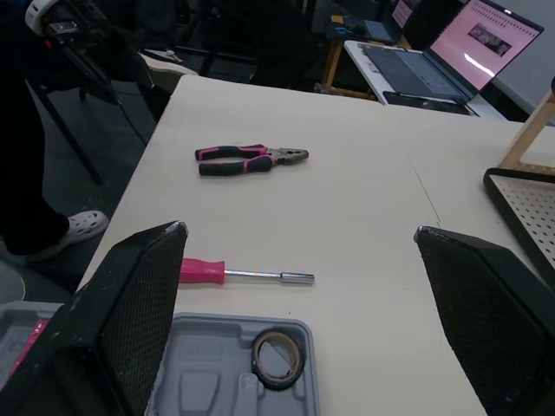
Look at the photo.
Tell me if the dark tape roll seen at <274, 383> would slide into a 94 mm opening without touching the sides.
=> yes
